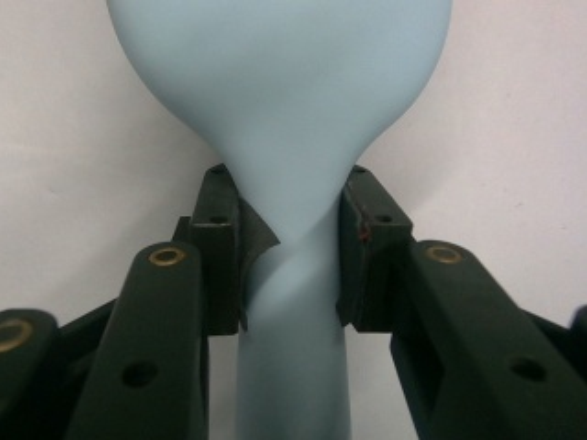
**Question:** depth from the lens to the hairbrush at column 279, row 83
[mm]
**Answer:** 79mm

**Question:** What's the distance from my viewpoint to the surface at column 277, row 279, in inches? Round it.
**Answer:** 4in

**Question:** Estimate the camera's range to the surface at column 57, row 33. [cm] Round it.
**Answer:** 13cm

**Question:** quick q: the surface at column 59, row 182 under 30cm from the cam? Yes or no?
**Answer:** yes

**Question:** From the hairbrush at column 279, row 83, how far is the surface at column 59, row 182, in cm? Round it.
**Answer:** 8cm

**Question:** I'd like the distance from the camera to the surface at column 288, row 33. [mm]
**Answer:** 73mm

